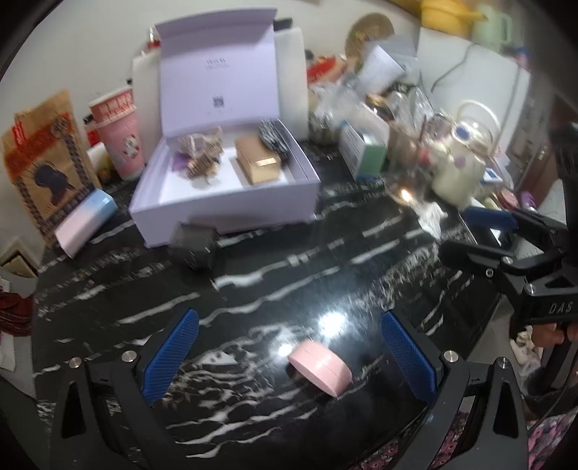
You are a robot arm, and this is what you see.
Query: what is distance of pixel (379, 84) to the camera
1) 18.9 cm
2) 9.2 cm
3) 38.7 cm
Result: 3
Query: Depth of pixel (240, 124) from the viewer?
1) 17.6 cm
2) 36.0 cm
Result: 2
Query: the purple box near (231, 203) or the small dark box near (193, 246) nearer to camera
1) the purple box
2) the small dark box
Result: 2
